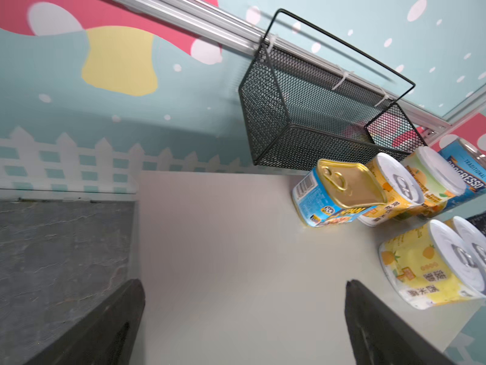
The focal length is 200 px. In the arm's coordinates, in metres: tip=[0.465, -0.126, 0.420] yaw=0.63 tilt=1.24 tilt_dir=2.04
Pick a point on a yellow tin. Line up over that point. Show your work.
Yellow tin: at (484, 247)
Where the gripper would land: (202, 318)
Gap right in the image ≈ 0.330 m
Gap up in the image ≈ 0.077 m
Image right, in the arm's axes = (cos(yaw), sin(yaw)) = (cos(0.63), sin(0.63)) = (0.808, 0.589)
Image up, in the arm's axes = (-sin(yaw), cos(yaw)) = (-0.589, 0.808)
Move = gap right × image right + gap up × image up = 0.330 × (0.808, 0.589) + 0.077 × (-0.589, 0.808) = (0.221, 0.257) m
New position = tip + move = (0.465, -0.126) + (0.221, 0.257) = (0.686, 0.131) m
Length of the move = √(0.221² + 0.257²) = 0.339 m
Lined up before the move (within 0.02 m)? 0.339 ≥ 0.02, so no
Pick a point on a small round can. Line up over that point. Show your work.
Small round can: at (435, 274)
Where the gripper would land: (202, 318)
Gap right in the image ≈ 0.221 m
Gap up in the image ≈ 0.040 m
Image right, in the arm's axes = (cos(yaw), sin(yaw)) = (cos(0.63), sin(0.63)) = (0.808, 0.589)
Image up, in the arm's axes = (-sin(yaw), cos(yaw)) = (-0.589, 0.808)
Move = gap right × image right + gap up × image up = 0.221 × (0.808, 0.589) + 0.040 × (-0.589, 0.808) = (0.155, 0.162) m
New position = tip + move = (0.465, -0.126) + (0.155, 0.162) = (0.620, 0.036) m
Length of the move = √(0.155² + 0.162²) = 0.224 m
Lined up before the move (within 0.02 m)? 0.224 ≥ 0.02, so no
